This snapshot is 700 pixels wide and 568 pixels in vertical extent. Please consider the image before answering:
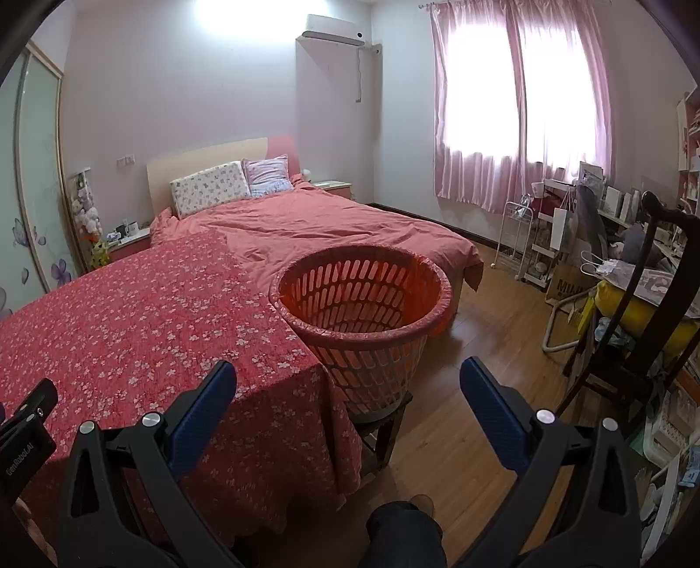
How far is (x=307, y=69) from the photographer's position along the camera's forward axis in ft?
7.032

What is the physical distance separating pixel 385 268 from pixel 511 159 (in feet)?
6.800

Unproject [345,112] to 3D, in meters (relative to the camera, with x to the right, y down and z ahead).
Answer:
(-0.056, -1.979, 2.631)

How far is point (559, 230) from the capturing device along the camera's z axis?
4.366ft

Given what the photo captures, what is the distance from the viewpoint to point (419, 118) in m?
2.426

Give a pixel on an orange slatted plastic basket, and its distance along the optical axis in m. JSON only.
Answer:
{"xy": [372, 363], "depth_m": 0.321}

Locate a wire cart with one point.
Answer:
(521,245)

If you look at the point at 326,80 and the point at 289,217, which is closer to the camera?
the point at 289,217

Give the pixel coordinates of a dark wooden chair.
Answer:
(648, 332)

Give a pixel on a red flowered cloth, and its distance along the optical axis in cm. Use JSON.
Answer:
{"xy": [131, 332], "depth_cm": 27.6}

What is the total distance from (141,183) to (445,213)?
2.969m

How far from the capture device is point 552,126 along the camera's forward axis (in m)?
1.364

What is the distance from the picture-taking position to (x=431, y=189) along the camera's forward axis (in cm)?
267.9

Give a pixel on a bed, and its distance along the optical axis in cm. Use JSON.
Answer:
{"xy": [333, 227], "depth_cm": 135.6}

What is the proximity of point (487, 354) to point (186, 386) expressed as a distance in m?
1.299

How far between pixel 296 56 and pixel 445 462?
3360 mm

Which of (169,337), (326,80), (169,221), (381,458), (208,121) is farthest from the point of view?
(326,80)

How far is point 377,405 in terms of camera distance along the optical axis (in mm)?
409

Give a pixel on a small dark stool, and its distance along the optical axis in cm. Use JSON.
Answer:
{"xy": [385, 433], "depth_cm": 60.7}

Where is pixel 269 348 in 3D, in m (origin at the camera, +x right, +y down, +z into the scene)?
(-0.084, 0.065, 0.265)

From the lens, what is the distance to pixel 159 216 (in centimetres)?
171.3

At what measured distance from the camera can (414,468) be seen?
739 mm

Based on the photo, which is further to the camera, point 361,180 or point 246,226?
point 361,180
